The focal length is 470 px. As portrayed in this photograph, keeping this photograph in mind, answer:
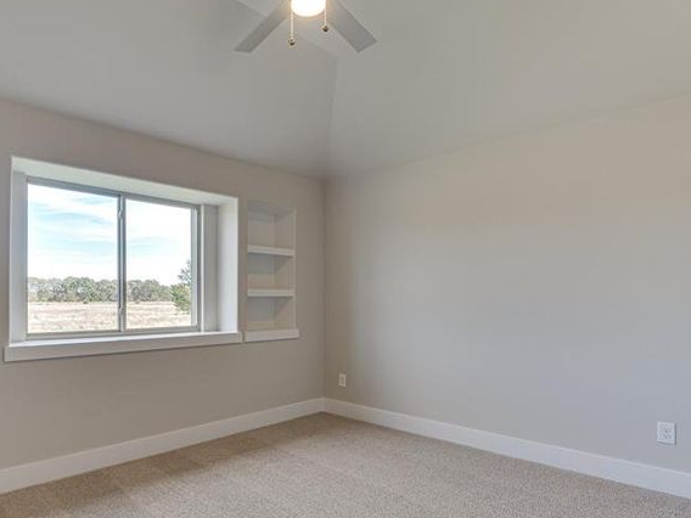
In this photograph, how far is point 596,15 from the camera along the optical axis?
285 cm

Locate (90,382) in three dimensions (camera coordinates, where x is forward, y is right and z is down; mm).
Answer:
(2873, -1702, 821)

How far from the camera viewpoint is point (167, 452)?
322 cm

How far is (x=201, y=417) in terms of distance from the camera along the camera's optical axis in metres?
3.54

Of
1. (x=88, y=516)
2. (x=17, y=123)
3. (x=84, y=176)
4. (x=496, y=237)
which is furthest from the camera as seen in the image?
(x=496, y=237)

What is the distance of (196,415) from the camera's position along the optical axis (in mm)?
3506

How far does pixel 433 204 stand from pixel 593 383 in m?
1.73

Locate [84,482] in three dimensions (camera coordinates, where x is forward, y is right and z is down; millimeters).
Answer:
(2609, -1613, 1380)

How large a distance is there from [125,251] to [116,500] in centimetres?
188

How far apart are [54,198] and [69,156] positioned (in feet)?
1.46

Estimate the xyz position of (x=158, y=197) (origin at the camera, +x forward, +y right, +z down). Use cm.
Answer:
(378, -156, -51)

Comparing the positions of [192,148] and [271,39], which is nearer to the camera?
[271,39]

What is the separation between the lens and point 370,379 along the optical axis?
14.4ft

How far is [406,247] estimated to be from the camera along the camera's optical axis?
4253 millimetres

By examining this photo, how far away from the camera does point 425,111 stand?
146 inches

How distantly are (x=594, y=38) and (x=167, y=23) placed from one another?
2.36 m

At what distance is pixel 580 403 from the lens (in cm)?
335

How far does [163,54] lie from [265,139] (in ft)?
3.84

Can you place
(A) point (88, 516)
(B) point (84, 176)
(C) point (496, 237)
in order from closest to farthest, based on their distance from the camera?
(A) point (88, 516)
(B) point (84, 176)
(C) point (496, 237)

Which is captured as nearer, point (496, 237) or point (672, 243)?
point (672, 243)

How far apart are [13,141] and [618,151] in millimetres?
3729

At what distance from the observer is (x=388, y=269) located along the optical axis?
4.35 m

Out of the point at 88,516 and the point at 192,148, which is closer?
the point at 88,516
